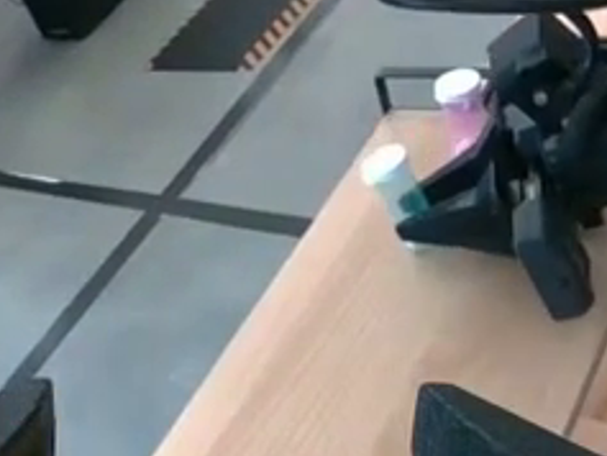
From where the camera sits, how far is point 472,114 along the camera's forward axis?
0.540m

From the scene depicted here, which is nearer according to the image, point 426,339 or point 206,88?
point 426,339

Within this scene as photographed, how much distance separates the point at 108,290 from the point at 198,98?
34.16 inches

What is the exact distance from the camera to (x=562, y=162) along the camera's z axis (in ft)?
1.423

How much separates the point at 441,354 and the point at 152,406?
150.5 centimetres

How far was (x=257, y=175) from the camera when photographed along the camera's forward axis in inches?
93.95

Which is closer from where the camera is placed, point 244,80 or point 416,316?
point 416,316

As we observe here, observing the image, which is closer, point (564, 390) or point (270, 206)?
point (564, 390)

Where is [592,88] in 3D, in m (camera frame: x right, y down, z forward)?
(0.135, -0.065, 0.423)

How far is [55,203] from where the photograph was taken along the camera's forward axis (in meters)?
2.602

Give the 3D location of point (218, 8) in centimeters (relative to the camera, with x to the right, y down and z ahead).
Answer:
(-33.5, -84.0, 323.1)

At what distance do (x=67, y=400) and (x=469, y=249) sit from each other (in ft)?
5.407

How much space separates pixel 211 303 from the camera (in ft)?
6.727

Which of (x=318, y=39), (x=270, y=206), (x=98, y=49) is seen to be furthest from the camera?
(x=98, y=49)

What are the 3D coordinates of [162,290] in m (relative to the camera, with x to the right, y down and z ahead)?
(-0.371, 0.164, 2.136)

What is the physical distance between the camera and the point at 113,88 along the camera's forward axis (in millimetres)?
3049

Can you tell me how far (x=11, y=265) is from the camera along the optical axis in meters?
2.439

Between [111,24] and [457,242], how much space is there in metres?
3.237

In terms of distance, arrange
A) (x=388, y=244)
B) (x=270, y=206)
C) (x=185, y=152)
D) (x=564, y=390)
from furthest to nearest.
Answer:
(x=185, y=152)
(x=270, y=206)
(x=388, y=244)
(x=564, y=390)

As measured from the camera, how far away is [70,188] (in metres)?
2.650

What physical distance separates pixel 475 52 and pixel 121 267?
116.9cm

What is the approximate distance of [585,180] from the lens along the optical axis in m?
0.439

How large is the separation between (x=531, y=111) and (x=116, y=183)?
2258 millimetres
